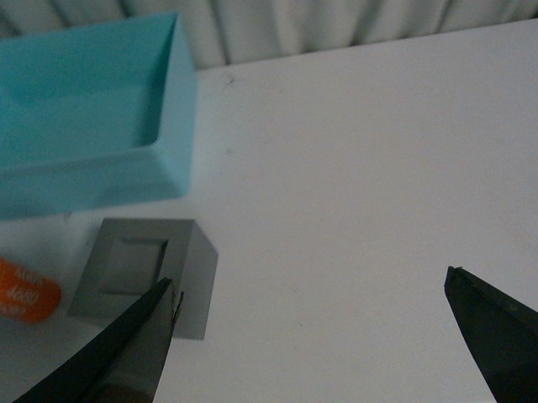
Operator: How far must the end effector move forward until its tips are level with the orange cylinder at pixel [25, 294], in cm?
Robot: 15.4 cm
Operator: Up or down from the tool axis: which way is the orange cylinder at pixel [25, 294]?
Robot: down
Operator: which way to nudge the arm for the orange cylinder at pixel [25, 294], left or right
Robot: left
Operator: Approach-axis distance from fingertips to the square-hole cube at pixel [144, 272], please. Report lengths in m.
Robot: 0.141 m
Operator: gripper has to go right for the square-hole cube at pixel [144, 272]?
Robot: no
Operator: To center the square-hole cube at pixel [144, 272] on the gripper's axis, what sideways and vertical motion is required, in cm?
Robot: left: 11.5 cm, down: 12.2 cm
